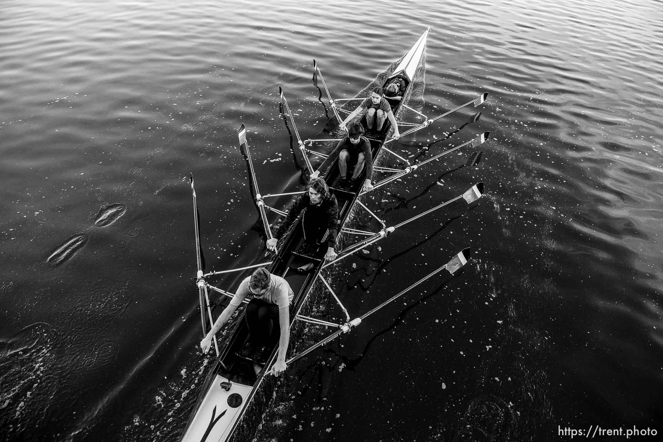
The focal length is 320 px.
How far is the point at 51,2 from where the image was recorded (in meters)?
21.4

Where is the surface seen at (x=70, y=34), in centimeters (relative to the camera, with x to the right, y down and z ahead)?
(-1349, -962, 1661)

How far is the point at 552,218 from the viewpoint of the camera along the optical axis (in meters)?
8.59

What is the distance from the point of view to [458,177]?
32.1 feet

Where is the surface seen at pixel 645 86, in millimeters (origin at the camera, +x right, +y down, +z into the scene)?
(15299, -6551, 15625)

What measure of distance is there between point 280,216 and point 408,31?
18984 mm

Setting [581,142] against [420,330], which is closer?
[420,330]

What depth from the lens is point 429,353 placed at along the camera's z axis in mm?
5773

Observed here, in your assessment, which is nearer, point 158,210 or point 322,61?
point 158,210

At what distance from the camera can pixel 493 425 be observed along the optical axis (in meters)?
4.95

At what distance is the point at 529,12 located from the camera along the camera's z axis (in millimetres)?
25641

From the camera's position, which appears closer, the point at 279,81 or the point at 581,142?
the point at 581,142

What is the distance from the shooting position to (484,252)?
7.66 m

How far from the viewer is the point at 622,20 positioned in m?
25.3

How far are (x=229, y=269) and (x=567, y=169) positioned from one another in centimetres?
1063

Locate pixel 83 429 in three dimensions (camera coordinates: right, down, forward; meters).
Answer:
(-3.49, 2.94, 4.53)

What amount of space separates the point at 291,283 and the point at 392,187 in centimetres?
466

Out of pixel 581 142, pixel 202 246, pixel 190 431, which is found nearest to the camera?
pixel 190 431

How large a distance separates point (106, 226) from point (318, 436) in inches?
257

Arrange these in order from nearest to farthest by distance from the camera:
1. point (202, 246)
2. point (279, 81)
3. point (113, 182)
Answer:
point (202, 246)
point (113, 182)
point (279, 81)

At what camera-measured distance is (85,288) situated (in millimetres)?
6250

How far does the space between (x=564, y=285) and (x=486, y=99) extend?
9.28m

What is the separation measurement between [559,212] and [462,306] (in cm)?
466
